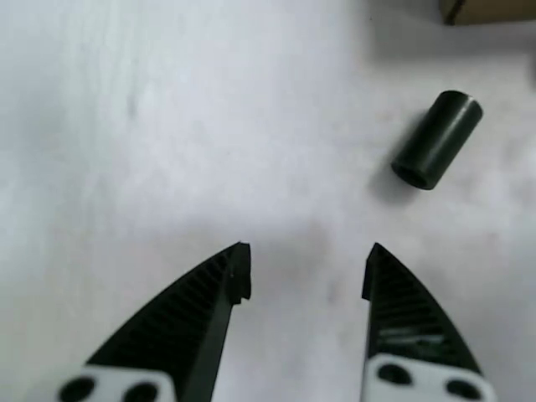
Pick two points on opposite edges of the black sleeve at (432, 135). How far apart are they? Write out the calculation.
True size ≈ 1.7 cm
Edges: (417, 125), (457, 152)
Size in the image = √((457 − 417)² + (152 − 125)²) = 48 px
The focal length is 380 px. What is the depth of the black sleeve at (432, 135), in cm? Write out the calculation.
Distance = focal length × true size / size in the image = 380 × 1.7 / 48 = 13.5 cm
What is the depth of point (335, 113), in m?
0.16
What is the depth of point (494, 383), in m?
0.14
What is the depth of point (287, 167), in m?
0.16
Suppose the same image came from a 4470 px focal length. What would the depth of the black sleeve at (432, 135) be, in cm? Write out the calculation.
Distance = focal length × true size / size in the image = 4470 × 1.7 / 48 = 158.3 cm
